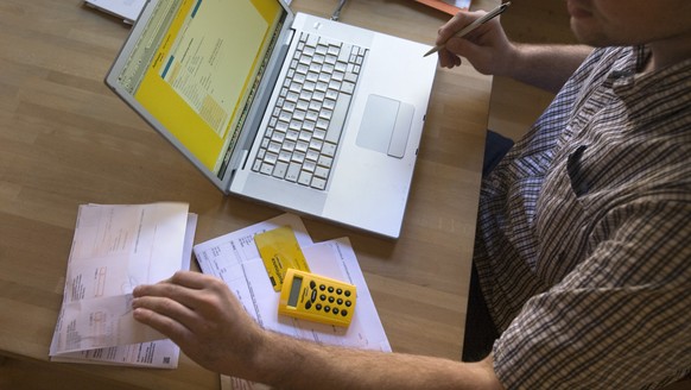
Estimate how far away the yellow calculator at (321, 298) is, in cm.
84.0
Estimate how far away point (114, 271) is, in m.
0.848
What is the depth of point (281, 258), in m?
0.891
